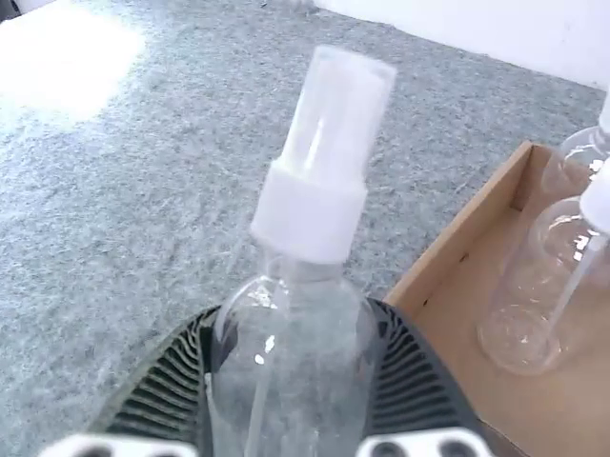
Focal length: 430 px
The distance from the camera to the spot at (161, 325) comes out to 270 mm.
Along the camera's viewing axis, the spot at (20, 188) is 352 mm out.
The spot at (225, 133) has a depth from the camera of 418 mm.
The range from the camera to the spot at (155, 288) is 289 mm.
